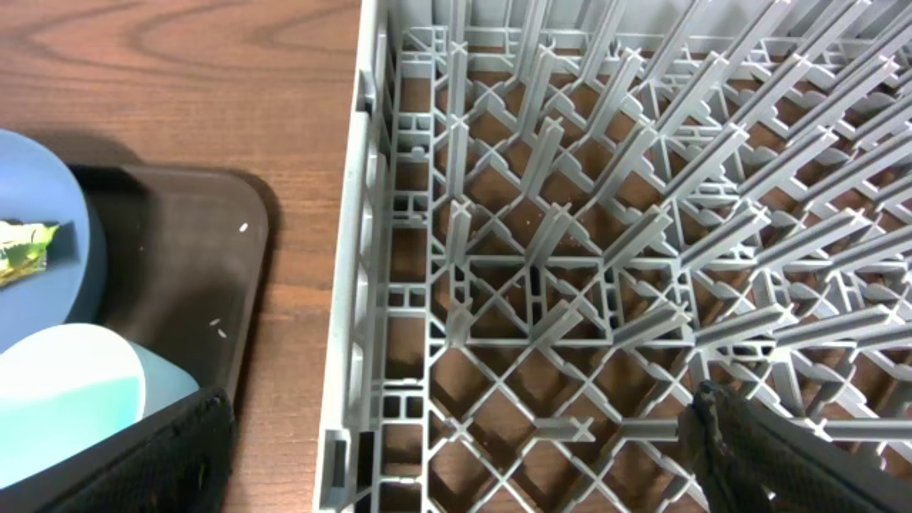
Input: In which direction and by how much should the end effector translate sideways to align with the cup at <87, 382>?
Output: For the cup at <87, 382>: 7.2 inches left.
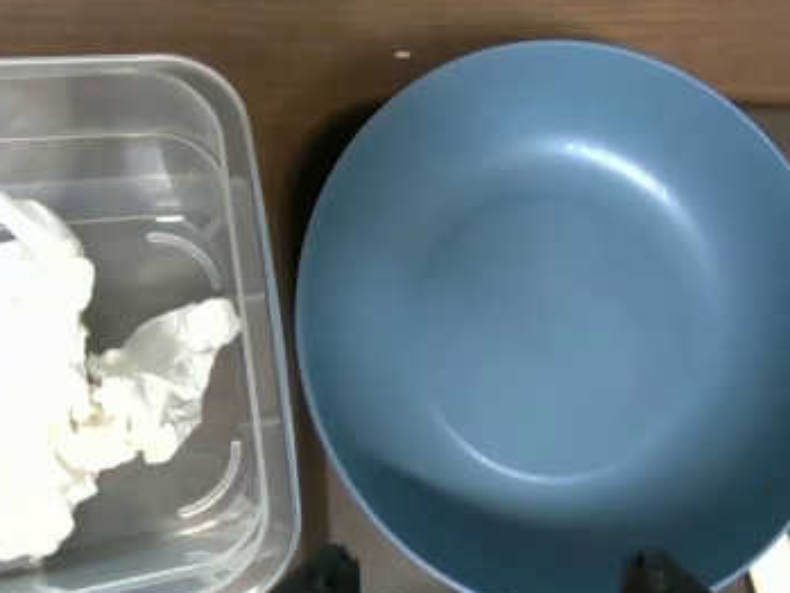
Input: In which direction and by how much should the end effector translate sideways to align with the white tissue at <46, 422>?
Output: For the white tissue at <46, 422>: 4.9 inches left.
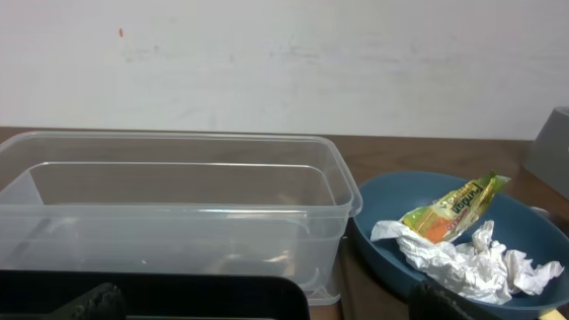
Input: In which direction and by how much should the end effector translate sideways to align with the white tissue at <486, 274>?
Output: For the white tissue at <486, 274>: 7.4 inches right.
